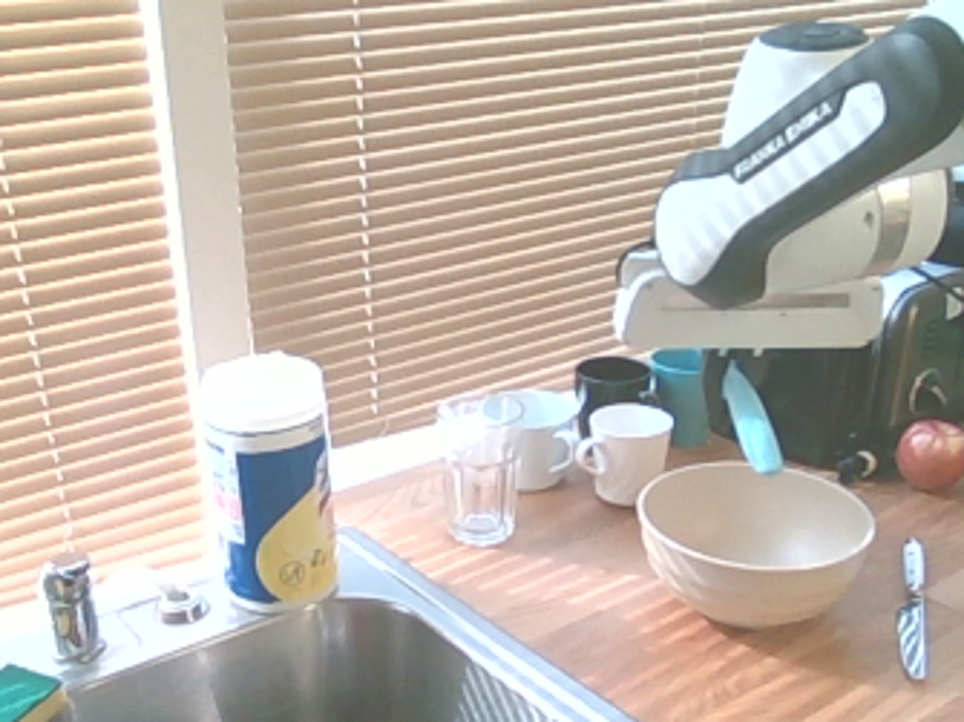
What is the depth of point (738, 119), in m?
0.75
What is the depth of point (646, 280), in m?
0.85
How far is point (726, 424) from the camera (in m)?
0.95
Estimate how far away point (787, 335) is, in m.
0.88
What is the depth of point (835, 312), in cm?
85.9
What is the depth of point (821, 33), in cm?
71.6
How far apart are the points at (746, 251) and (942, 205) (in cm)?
13.4
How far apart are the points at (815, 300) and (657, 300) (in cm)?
11.8
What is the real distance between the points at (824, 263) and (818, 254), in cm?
0.9
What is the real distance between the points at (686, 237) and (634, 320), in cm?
19.3
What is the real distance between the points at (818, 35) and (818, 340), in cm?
25.2
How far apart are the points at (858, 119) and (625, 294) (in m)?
0.31
